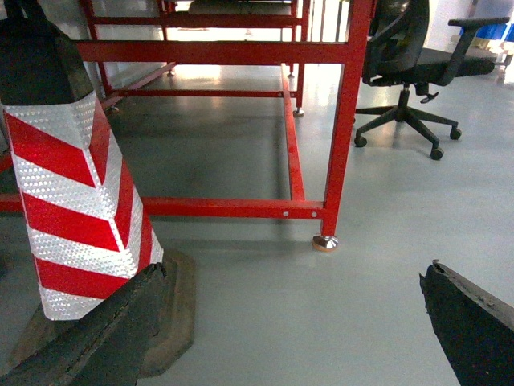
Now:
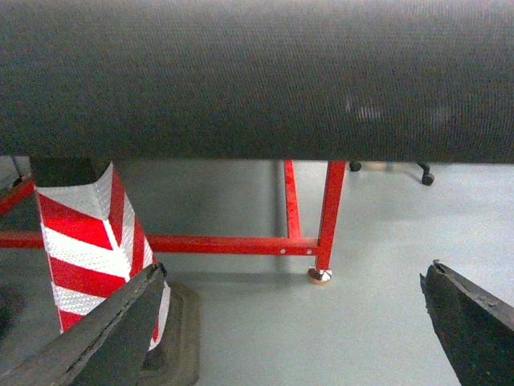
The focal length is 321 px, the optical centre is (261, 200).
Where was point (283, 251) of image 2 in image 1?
[286, 213]
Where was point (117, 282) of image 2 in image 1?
[101, 227]
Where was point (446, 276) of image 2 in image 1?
on the gripper
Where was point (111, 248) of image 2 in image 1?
[92, 185]
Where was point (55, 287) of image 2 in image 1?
[30, 231]
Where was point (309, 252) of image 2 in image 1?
[314, 215]
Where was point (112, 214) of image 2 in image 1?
[94, 145]
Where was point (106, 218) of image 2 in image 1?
[86, 147]
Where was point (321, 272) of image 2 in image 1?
[327, 238]
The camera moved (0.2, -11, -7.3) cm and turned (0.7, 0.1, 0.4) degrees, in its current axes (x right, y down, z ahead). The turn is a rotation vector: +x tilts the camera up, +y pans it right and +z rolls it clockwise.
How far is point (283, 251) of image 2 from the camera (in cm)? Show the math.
In image 1: (286, 213)
Lens distortion: small
Corrected for the turn = (286, 213) rotated by (-0.7, -0.1, -0.4) degrees = (286, 217)
Shift in y = 217 - 251 = -34 px
Pixels from centre = 217 - 200 = 17 px
Depth = (focal length · move down - pixels from centre · move ahead) / shift = (321 · (-11) - 17 · (-7.3)) / (-34) = (-3531 - (-124.1)) / (-34) = -3406.9 / (-34) = 100.2 cm
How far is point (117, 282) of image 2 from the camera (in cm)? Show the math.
In image 1: (101, 227)
Lens distortion: small
Corrected for the turn = (101, 227) rotated by (-0.7, -0.1, -0.4) degrees = (100, 232)
Shift in y = 232 - 282 = -50 px
Pixels from centre = 232 - 200 = 32 px
Depth = (focal length · move down - pixels from centre · move ahead) / shift = (321 · (-11) - 32 · (-7.3)) / (-50) = (-3531 - (-233.6)) / (-50) = -3297.4 / (-50) = 65.9 cm
